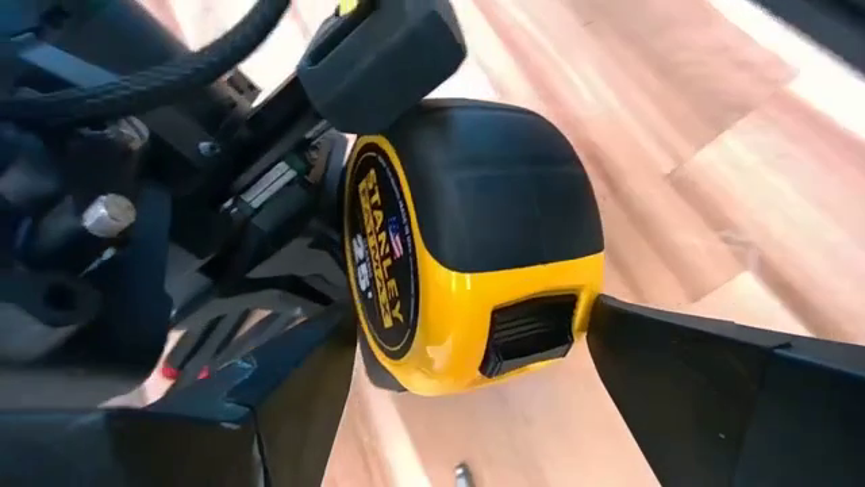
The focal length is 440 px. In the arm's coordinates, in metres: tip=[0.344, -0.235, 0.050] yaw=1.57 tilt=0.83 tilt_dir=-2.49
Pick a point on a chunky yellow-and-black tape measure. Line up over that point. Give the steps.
Chunky yellow-and-black tape measure: at (466, 250)
Where the gripper would land: (476, 324)
Error right in the image ≈ 0.011 m (measured in the arm's xy plane; from this camera angle, the point appears left of the landing spot)
Error up in the image ≈ 0.012 m
Image right, in the arm's axes = (cos(yaw), sin(yaw)) = (cos(1.57), sin(1.57)) = (0.001, 1.000)
Image up, in the arm's axes = (-sin(yaw), cos(yaw)) = (-1.000, 0.001)
Move = error right × image right + error up × image up = 0.011 × (0.001, 1.000) + 0.012 × (-1.000, 0.001) = (-0.012, 0.011) m
New position = tip + move = (0.344, -0.235) + (-0.012, 0.011) = (0.332, -0.224) m
Length of the move = √((-0.012)² + 0.011²) = 0.016 m
Lined up already (within 0.02 m)? 0.016 < 0.02, so yes
